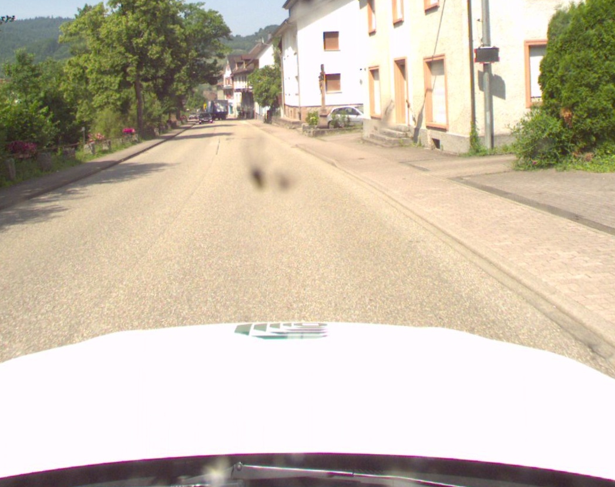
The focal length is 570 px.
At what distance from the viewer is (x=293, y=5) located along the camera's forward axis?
42.9 meters

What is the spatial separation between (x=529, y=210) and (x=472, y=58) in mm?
8432

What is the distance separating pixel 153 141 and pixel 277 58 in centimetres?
2566

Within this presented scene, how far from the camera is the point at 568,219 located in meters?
7.28

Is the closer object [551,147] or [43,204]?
[43,204]

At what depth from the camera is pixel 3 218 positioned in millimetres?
9484

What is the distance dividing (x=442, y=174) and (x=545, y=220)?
508cm

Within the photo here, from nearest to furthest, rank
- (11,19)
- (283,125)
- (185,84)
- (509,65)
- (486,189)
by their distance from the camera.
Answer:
(486,189) < (11,19) < (509,65) < (283,125) < (185,84)

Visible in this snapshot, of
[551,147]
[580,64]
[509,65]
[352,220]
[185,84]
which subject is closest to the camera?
[352,220]

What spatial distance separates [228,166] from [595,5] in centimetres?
983

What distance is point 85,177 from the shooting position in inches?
616

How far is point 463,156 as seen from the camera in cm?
1511

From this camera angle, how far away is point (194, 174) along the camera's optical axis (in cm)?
1420

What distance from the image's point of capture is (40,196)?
12.1m

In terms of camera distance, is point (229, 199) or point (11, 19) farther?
point (11, 19)

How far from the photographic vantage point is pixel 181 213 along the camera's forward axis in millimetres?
8739

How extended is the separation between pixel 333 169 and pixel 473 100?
14.1ft

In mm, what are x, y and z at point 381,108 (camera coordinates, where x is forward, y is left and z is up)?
(23517, -3075, 5530)

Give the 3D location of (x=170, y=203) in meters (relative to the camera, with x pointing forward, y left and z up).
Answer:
(9.86, 2.40, 0.69)

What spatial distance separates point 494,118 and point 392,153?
3.01 metres

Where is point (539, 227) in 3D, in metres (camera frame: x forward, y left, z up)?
(6.99, -2.69, 0.23)

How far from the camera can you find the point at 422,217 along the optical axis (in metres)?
8.25

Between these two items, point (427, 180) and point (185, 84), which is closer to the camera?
point (427, 180)
